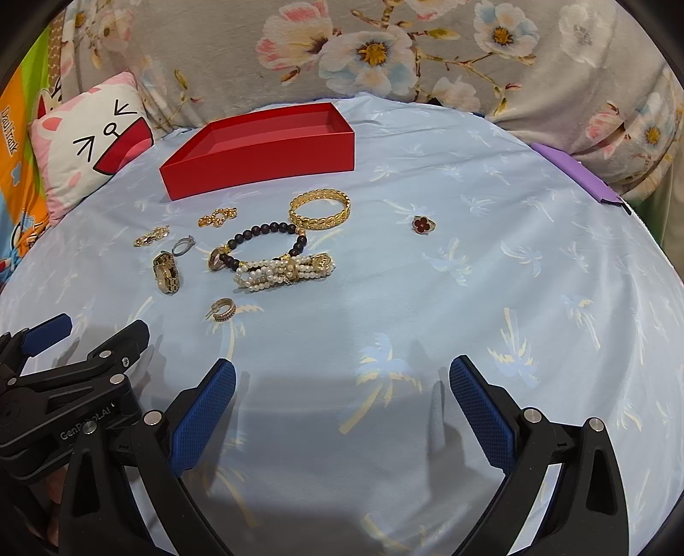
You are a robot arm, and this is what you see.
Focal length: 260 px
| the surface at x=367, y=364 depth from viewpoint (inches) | 5.4 |
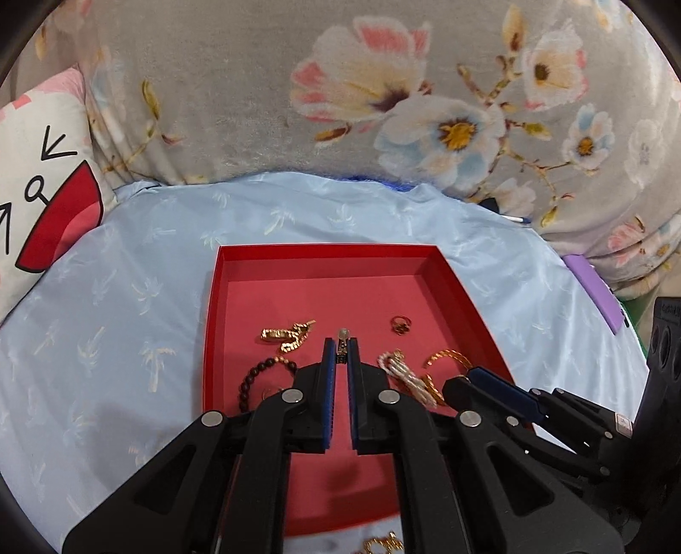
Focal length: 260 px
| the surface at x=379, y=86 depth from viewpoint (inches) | 11.3 |
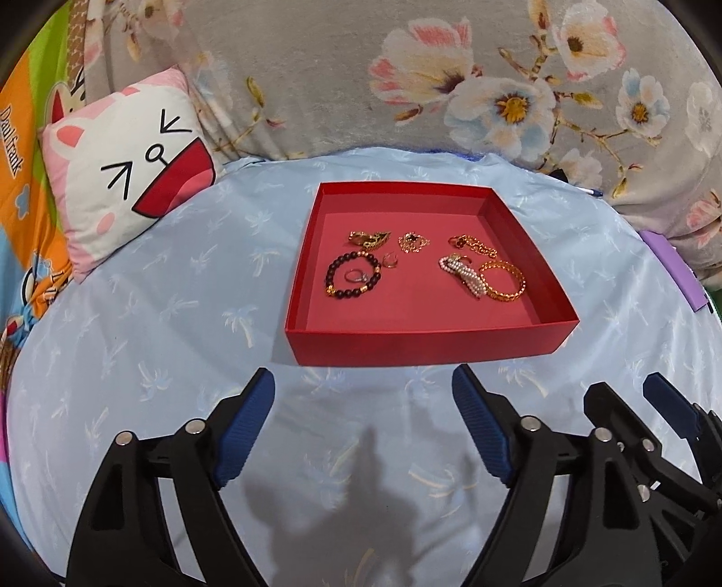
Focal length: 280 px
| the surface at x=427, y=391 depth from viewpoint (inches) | 8.0 |
